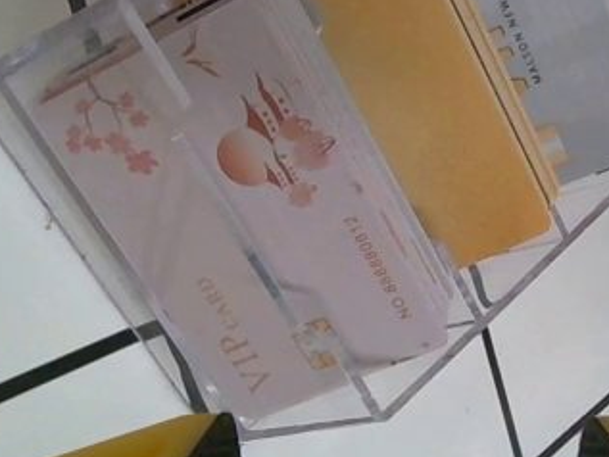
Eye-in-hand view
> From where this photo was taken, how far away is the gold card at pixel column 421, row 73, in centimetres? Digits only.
16.2
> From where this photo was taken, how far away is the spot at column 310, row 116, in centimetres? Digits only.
15.1
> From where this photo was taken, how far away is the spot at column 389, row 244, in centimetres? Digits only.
16.0
